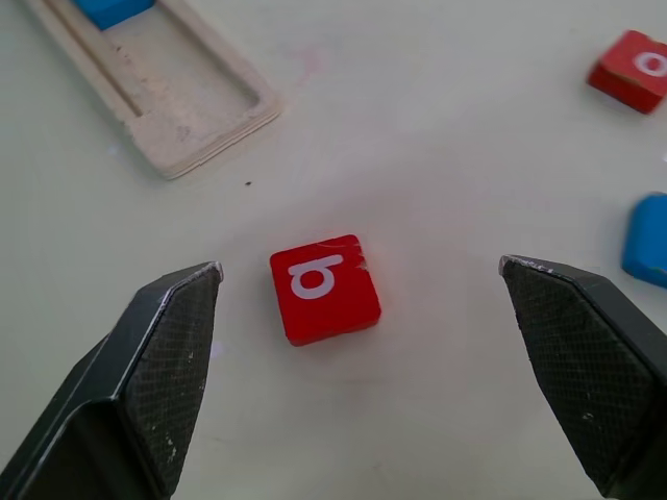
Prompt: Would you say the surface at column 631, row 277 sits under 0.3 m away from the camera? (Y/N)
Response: Y.

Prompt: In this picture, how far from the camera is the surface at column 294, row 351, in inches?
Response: 5.1 in.

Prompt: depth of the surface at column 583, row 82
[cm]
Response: 17.5 cm.

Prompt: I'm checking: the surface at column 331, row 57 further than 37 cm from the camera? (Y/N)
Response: N.

